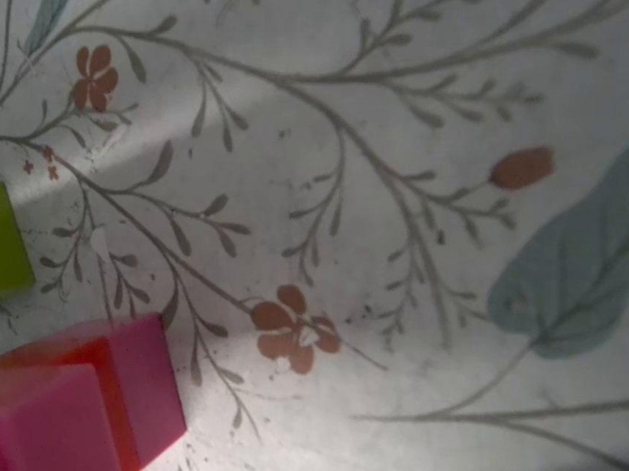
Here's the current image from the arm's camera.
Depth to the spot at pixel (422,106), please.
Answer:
9.4 cm
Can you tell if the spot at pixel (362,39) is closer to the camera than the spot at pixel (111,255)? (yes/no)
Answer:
Yes
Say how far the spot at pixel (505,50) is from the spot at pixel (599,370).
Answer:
4.9 cm
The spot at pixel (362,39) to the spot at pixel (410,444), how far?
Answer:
7.2 cm
